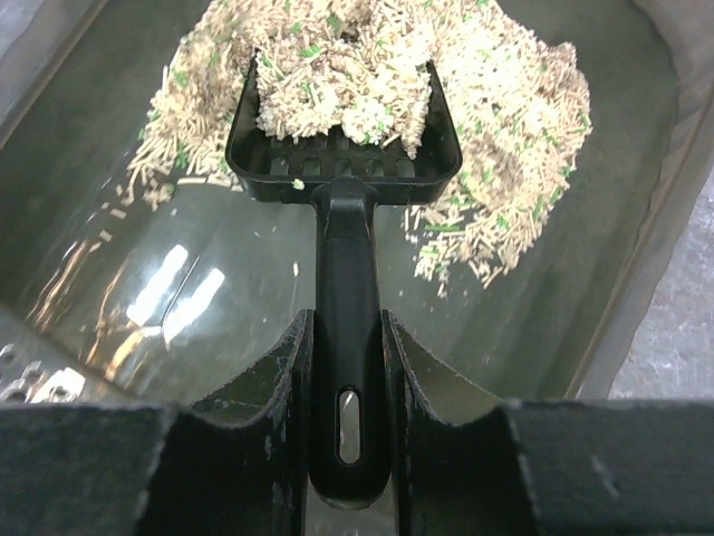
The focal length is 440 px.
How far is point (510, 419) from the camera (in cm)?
3.7
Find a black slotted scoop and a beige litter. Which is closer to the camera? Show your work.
Black slotted scoop: at (346, 178), depth ≈ 17.1 cm
Beige litter: at (517, 89), depth ≈ 26.1 cm
Comparison: 17.1 < 26.1
Closer: black slotted scoop
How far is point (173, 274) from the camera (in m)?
0.219
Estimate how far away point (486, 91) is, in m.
0.258
